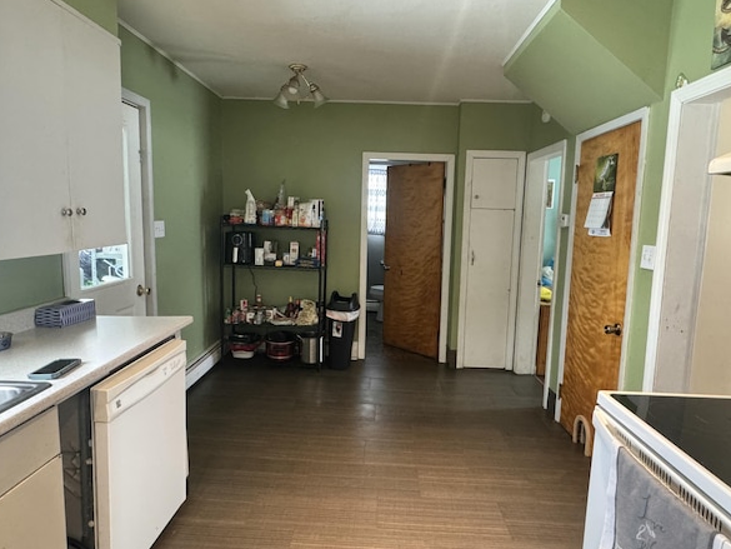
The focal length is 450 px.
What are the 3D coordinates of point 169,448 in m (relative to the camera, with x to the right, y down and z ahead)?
(-0.82, 0.72, 1.84)

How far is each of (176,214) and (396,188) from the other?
230cm

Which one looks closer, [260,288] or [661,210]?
[661,210]

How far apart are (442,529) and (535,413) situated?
1.60 meters

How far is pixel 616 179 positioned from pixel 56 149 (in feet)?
8.94

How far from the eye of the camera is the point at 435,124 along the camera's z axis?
4232 mm

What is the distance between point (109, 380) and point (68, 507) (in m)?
0.49

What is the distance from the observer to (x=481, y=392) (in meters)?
3.75

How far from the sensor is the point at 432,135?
167 inches

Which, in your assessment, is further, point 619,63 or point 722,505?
point 619,63

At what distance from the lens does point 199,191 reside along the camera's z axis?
3.79 m

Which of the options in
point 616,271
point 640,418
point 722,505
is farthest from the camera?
point 616,271

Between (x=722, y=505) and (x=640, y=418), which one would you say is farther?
(x=640, y=418)

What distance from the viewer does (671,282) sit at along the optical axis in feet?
6.89

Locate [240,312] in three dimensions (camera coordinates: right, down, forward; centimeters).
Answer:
(-117, 35, 417)

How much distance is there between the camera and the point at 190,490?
7.46ft

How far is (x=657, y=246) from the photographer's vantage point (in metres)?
2.14

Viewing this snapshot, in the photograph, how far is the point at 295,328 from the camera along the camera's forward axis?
4300mm

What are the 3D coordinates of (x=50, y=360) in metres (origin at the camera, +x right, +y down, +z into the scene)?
(-1.07, 0.29, 1.50)

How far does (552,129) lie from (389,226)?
1947 mm

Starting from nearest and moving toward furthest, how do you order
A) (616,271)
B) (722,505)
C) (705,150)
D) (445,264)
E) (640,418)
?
(722,505) → (640,418) → (705,150) → (616,271) → (445,264)

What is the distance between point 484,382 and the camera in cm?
398

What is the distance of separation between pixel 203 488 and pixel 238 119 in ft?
10.7
